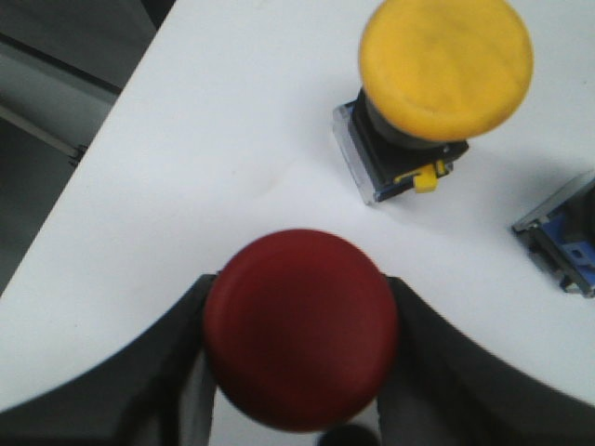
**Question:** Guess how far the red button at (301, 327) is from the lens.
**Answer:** ~3.6 in

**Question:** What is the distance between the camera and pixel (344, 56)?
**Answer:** ~7.2 in

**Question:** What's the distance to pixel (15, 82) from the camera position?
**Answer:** ~38.8 in

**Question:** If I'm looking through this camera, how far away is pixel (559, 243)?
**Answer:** ~5.8 in

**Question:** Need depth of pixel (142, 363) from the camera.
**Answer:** ~3.0 in

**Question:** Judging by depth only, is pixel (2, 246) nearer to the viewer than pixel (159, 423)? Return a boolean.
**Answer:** False

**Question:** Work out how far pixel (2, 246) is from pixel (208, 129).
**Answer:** ~36.6 in

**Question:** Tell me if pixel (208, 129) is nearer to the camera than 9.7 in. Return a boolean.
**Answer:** True

